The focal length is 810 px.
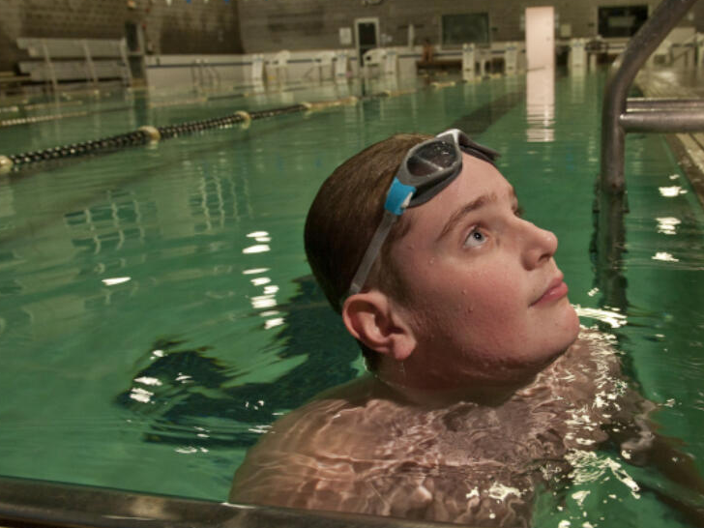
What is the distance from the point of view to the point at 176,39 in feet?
88.8

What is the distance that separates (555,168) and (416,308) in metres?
3.79

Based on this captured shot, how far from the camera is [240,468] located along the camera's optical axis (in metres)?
1.55

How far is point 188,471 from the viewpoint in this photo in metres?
1.70

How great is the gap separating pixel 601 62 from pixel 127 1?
16.0m

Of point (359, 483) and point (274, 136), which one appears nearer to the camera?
point (359, 483)

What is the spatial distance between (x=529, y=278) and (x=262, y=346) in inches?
47.9

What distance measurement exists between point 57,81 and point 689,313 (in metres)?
21.3

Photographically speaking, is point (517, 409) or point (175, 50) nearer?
point (517, 409)

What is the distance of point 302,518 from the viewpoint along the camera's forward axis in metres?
0.93

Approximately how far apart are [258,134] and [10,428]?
256 inches

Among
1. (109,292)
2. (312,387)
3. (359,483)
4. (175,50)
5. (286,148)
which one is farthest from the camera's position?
(175,50)

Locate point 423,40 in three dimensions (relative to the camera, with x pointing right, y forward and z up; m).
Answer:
(2.72, 30.64, 8.50)

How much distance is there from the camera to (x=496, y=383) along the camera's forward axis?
143cm

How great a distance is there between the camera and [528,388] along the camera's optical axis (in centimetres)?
165

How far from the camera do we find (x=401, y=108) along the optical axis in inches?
421

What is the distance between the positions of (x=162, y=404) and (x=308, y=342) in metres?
0.50

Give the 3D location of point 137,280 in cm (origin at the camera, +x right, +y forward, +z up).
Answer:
(-78, 306, -6)

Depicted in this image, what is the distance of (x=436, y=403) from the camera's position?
59.7 inches

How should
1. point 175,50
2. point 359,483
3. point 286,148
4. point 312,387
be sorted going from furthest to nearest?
point 175,50 → point 286,148 → point 312,387 → point 359,483

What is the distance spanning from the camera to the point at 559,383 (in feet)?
5.59

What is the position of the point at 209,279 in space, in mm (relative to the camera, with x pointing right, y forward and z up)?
(-517, 3026, -59)

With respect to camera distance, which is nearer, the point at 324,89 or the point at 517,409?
the point at 517,409
